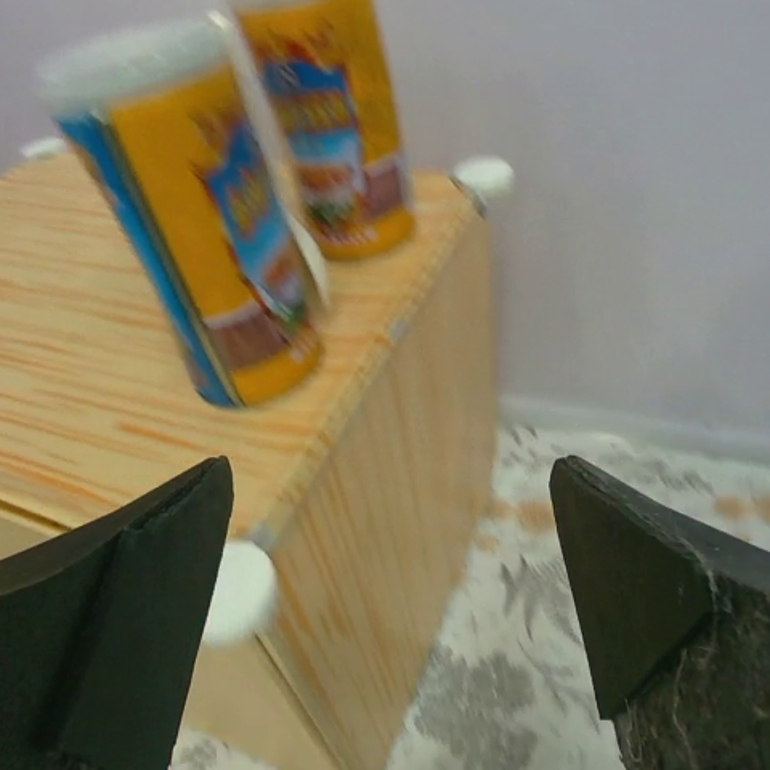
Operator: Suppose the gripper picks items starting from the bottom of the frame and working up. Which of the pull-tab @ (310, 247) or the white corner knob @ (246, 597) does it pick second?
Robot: the pull-tab
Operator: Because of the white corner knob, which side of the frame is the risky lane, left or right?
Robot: left
